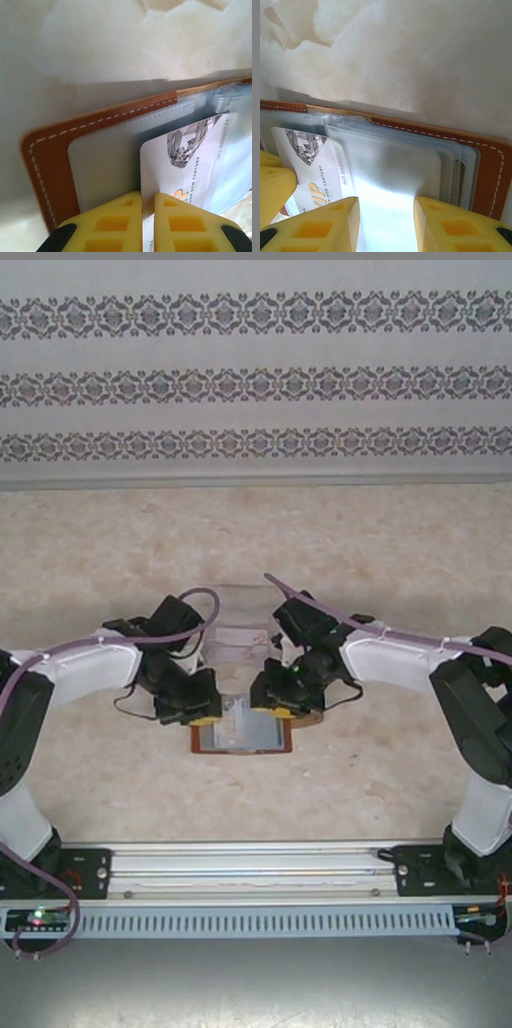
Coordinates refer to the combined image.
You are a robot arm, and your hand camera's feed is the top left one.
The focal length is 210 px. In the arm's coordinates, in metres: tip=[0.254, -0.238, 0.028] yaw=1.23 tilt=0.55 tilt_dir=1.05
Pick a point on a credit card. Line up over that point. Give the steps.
Credit card: pixel (192, 157)
Where the gripper would land: (133, 181)
Offset right in the image ≈ 0.025 m
Offset up in the image ≈ 0.015 m
Image right, in the arm's axes = (cos(yaw), sin(yaw)) = (cos(1.23), sin(1.23)) = (0.334, 0.942)
Image up, in the arm's axes = (-sin(yaw), cos(yaw)) = (-0.942, 0.334)
Move = offset right · image right + offset up · image up = 0.025 · (0.334, 0.942) + 0.015 · (-0.942, 0.334) = (-0.006, 0.029) m
Goal = tip + move = (0.254, -0.238) + (-0.006, 0.029) = (0.248, -0.209) m
Length of the move = √((-0.006)² + 0.029²) = 0.030 m
Lined up to begin with (within 0.02 m)? 0.030 ≥ 0.02, so no
